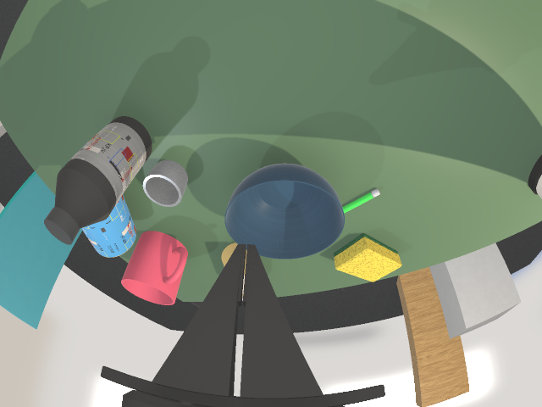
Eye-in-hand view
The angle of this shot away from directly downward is 45 degrees.
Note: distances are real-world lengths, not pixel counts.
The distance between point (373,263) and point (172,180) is 29.0cm.
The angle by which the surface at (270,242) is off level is 77 degrees.
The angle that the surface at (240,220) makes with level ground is 70 degrees.
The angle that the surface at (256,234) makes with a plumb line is 18 degrees.
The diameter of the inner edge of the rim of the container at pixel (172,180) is 4.0cm.
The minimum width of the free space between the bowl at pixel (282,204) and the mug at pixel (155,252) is 10.9cm.
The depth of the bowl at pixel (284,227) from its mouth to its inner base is 5.2cm.
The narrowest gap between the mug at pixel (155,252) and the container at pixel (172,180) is 8.7cm.
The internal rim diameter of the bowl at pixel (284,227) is 10.8cm.
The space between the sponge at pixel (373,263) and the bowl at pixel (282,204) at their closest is 8.7cm.
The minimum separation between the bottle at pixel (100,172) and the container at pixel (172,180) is 1.0cm.
